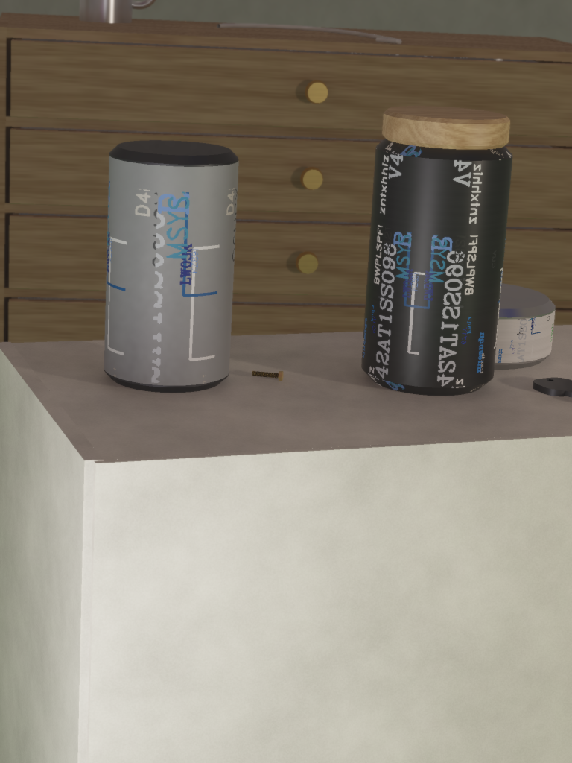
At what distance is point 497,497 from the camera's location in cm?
81.9

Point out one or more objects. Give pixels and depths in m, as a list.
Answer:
- jar (436, 249): 0.857 m

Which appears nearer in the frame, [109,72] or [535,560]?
[535,560]

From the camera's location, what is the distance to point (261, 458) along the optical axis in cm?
77.1

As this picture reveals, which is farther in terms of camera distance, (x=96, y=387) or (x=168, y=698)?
(x=96, y=387)

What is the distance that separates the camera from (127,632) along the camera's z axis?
77.1 cm

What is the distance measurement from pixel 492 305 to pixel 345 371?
0.306 ft

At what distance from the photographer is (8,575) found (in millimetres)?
934

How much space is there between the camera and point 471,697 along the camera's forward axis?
845 millimetres

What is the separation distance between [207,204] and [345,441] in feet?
0.464

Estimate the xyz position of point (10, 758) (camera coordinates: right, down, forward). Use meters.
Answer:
(-0.156, 0.213, 0.950)

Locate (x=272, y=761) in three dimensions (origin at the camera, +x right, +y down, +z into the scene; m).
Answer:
(-0.007, 0.184, 0.815)

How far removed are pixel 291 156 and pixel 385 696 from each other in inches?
50.00

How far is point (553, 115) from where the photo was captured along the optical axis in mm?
2055

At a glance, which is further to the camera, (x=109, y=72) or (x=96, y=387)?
(x=109, y=72)

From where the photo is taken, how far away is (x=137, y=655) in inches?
30.53

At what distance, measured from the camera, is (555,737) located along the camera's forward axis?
2.854 ft

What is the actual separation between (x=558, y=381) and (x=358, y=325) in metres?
1.183
